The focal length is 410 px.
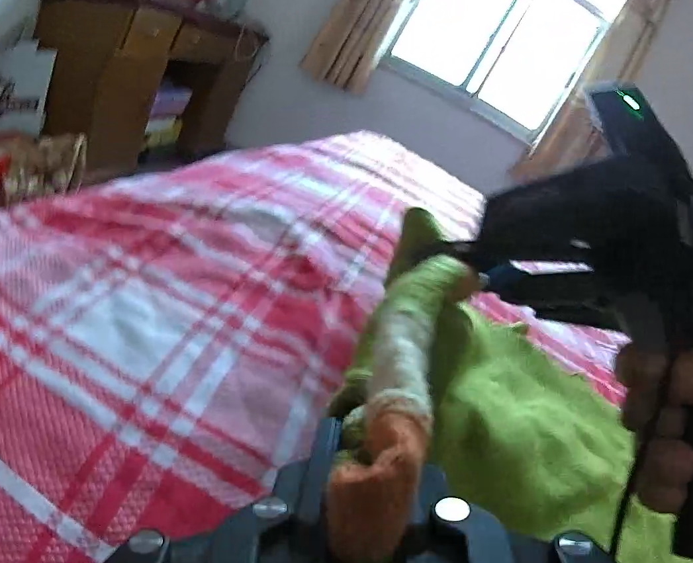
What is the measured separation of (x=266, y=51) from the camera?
1.982m

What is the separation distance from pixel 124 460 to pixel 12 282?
0.367 ft

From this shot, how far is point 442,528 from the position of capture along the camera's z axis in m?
0.070

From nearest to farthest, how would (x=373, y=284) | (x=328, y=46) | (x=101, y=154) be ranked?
(x=373, y=284) < (x=101, y=154) < (x=328, y=46)

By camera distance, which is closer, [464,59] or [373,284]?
[373,284]

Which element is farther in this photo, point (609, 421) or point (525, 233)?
point (609, 421)

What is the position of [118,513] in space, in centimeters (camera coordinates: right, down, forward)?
(-7.2, 6.9, 9.5)

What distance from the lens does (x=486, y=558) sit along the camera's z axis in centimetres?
5.8

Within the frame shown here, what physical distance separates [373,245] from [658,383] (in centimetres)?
27.6

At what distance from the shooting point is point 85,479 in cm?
9.8

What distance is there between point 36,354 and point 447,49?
231.9 cm

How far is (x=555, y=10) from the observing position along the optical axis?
168.6 cm

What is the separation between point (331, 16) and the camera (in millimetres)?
1786

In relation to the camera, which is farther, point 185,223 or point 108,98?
point 108,98

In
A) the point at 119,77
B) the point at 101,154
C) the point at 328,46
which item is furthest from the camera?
the point at 328,46

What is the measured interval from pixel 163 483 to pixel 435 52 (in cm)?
232.5

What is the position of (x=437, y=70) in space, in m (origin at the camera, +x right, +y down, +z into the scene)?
(0.483, -1.172, 1.976)

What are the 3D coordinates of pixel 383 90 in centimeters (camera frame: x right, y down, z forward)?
(18.8, -102.5, 199.6)

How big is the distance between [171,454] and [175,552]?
0.065 m

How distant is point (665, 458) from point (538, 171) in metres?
2.107

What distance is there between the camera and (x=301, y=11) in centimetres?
187.1

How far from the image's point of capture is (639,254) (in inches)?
5.14

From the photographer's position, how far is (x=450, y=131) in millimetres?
2019
